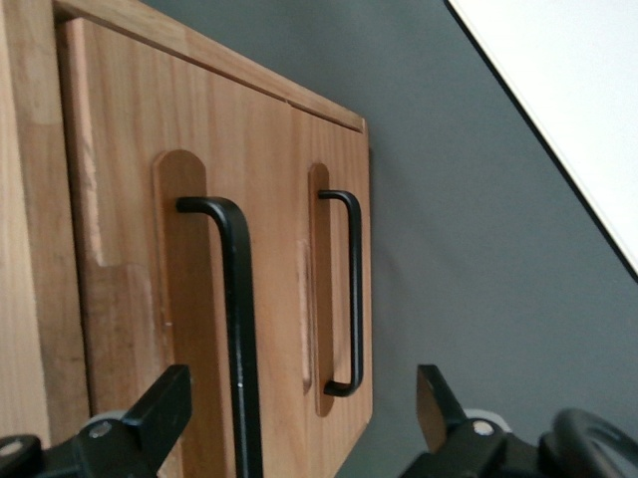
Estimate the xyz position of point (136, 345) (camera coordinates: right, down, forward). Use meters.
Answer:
(-0.075, 0.042, 0.153)

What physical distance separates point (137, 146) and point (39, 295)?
0.065 metres

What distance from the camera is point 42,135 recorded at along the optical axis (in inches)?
4.88

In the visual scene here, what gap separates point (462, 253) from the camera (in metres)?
0.387

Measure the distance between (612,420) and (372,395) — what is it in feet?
0.745

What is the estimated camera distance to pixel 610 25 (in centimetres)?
31.2

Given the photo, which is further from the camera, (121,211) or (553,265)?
(553,265)

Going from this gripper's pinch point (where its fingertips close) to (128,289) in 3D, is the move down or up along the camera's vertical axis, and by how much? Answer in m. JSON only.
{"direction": "up", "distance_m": 0.034}

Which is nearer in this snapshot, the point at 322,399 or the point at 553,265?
the point at 322,399

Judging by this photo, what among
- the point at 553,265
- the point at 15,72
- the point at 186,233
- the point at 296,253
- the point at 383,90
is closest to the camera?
the point at 15,72

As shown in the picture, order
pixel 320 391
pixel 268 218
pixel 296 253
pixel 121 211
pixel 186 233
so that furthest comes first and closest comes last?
pixel 320 391
pixel 296 253
pixel 268 218
pixel 186 233
pixel 121 211

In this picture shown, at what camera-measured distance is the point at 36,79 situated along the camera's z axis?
12.2cm

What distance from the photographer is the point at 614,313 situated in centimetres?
33.4

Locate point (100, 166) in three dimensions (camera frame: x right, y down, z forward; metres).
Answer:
(-0.081, -0.026, 0.138)

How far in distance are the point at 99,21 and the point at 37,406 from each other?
0.139 m

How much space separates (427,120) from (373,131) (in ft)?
0.190

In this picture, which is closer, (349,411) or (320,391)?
(320,391)

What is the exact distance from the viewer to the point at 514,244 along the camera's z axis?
36.4cm

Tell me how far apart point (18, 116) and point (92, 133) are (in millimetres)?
21

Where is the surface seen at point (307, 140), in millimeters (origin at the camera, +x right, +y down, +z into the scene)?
(-12, -75, 291)

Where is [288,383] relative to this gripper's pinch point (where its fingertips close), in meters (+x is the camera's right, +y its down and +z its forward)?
(-0.014, 0.046, 0.108)

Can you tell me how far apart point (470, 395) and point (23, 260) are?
404mm

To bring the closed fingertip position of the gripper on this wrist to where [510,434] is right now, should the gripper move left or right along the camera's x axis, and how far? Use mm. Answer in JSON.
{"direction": "right", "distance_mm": 58}

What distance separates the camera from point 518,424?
37.9 cm

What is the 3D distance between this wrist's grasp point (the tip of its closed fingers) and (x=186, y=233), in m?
0.079

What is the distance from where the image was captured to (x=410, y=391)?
1.406 ft

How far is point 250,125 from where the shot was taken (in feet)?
0.734
